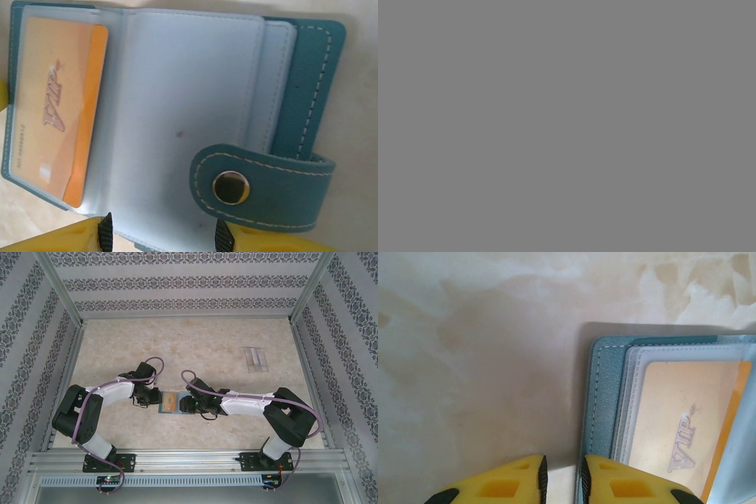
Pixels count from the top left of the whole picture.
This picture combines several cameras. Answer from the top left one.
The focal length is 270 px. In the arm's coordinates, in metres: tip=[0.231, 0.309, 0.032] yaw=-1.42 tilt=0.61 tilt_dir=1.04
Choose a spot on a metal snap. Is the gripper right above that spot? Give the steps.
Metal snap: at (231, 187)
Where the gripper would land: (181, 214)
Error right in the image ≈ 0.024 m
Error up in the image ≈ 0.019 m
Image right, in the arm's axes = (cos(yaw), sin(yaw)) = (cos(-1.42), sin(-1.42)) = (0.150, -0.989)
Image up, in the arm's axes = (-sin(yaw), cos(yaw)) = (0.989, 0.150)
Move = error right * image right + error up * image up = 0.024 * (0.150, -0.989) + 0.019 * (0.989, 0.150) = (0.022, -0.021) m
Target = tip + move = (0.231, 0.309) + (0.022, -0.021) = (0.253, 0.288) m
Distance to move = sqrt(0.022^2 + (-0.021)^2) = 0.030 m
Lined up (within 0.02 m)? 0.030 >= 0.02, so no
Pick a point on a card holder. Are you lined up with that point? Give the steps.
Card holder: at (189, 99)
Where the gripper would land: (181, 214)
Error right in the image ≈ 0.004 m
Error up in the image ≈ 0.045 m
Image right, in the arm's axes = (cos(yaw), sin(yaw)) = (cos(-1.42), sin(-1.42)) = (0.150, -0.989)
Image up, in the arm's axes = (-sin(yaw), cos(yaw)) = (0.989, 0.150)
Move = error right * image right + error up * image up = 0.004 * (0.150, -0.989) + 0.045 * (0.989, 0.150) = (0.045, 0.003) m
Target = tip + move = (0.231, 0.309) + (0.045, 0.003) = (0.276, 0.312) m
Distance to move = sqrt(0.045^2 + 0.003^2) = 0.045 m
Lined up (within 0.02 m)? 0.045 >= 0.02, so no
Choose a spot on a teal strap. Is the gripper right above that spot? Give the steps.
Teal strap: at (263, 183)
Where the gripper would land: (181, 214)
Error right in the image ≈ 0.033 m
Error up in the image ≈ 0.020 m
Image right, in the arm's axes = (cos(yaw), sin(yaw)) = (cos(-1.42), sin(-1.42)) = (0.150, -0.989)
Image up, in the arm's axes = (-sin(yaw), cos(yaw)) = (0.989, 0.150)
Move = error right * image right + error up * image up = 0.033 * (0.150, -0.989) + 0.020 * (0.989, 0.150) = (0.025, -0.030) m
Target = tip + move = (0.231, 0.309) + (0.025, -0.030) = (0.256, 0.279) m
Distance to move = sqrt(0.025^2 + (-0.030)^2) = 0.039 m
Lined up (within 0.02 m)? 0.039 >= 0.02, so no
